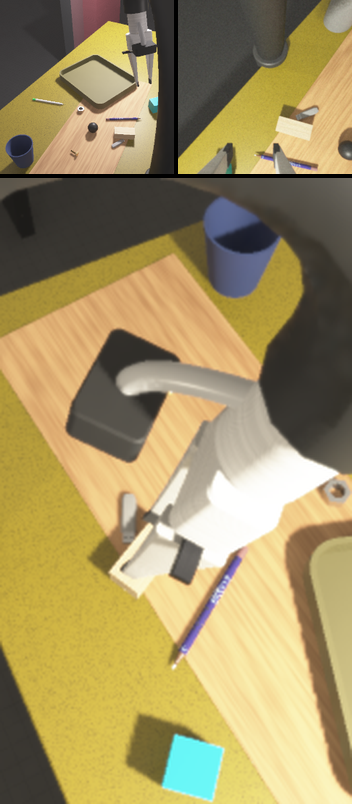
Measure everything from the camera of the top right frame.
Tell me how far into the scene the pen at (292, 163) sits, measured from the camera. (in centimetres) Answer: around 31.7 cm
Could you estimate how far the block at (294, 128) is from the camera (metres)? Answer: around 0.318 m
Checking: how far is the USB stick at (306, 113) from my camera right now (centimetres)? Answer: around 34.2 cm
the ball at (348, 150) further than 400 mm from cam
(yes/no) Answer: no
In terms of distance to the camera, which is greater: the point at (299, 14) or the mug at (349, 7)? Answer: the point at (299, 14)
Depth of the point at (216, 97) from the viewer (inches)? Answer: around 46.4 in
